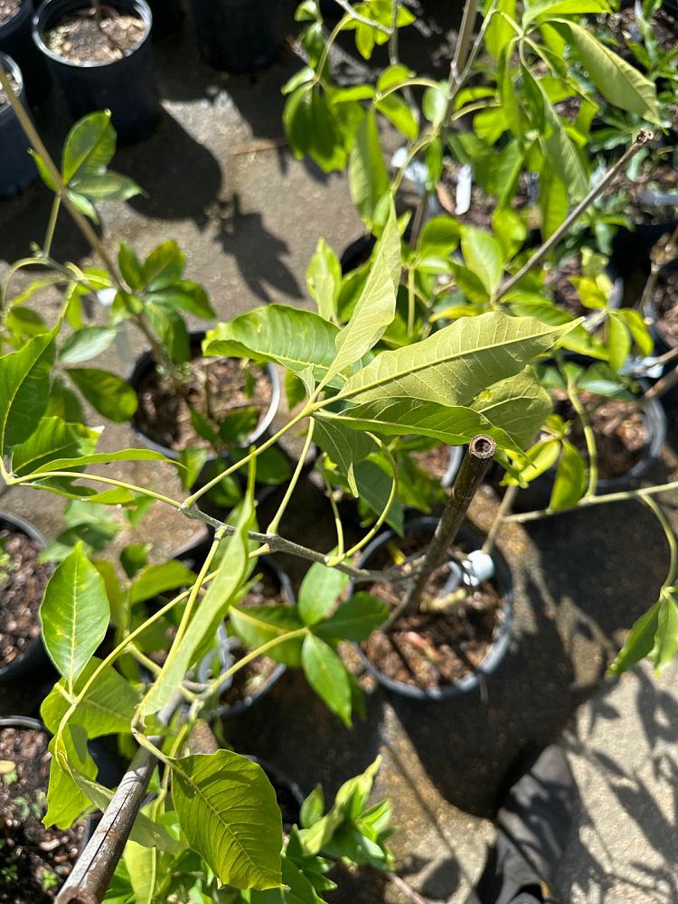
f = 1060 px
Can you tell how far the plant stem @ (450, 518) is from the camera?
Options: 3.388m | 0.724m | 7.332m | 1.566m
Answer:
0.724m
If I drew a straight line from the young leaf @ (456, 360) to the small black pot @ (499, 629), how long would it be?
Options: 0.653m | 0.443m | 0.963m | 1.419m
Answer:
0.653m
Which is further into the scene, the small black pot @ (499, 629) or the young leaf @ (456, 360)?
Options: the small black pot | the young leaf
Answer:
the small black pot
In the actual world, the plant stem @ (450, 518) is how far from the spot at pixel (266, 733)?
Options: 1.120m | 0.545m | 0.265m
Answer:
0.545m
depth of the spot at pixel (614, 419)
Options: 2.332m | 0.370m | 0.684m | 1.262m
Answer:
1.262m
